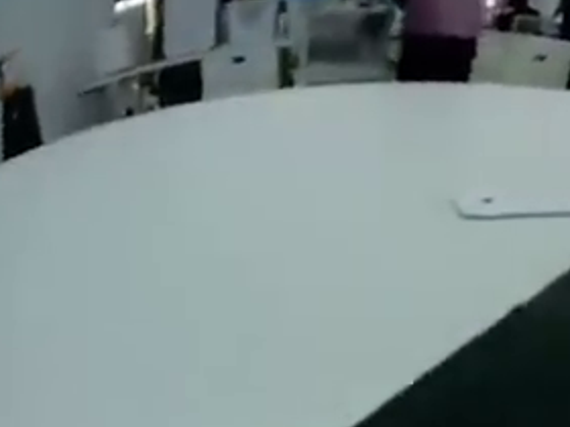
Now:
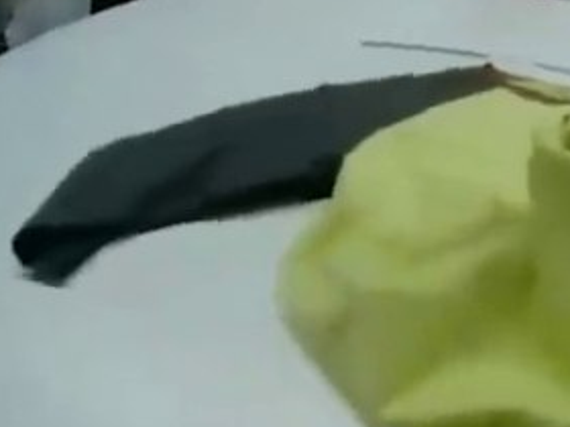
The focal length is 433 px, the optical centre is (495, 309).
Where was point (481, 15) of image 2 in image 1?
[504, 139]
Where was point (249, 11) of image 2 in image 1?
[240, 159]
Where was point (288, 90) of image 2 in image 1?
[469, 321]
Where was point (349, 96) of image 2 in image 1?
[556, 323]
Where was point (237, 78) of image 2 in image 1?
[365, 301]
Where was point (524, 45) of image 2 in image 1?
out of view
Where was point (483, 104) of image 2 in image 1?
out of view
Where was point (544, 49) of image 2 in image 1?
out of view
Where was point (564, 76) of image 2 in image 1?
out of view
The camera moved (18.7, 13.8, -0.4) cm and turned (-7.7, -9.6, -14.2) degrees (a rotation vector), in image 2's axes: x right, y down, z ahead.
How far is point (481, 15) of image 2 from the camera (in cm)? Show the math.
In image 1: (504, 139)
Lens distortion: too large to triangulate
Depth by eye ~ 51.4 cm
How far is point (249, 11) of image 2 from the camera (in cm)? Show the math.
In image 1: (240, 159)
Lens distortion: too large to triangulate
Depth by eye ~ 44.0 cm
